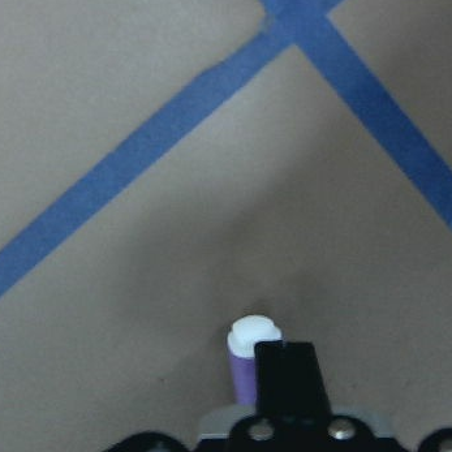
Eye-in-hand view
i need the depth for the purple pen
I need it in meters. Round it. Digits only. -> 0.17
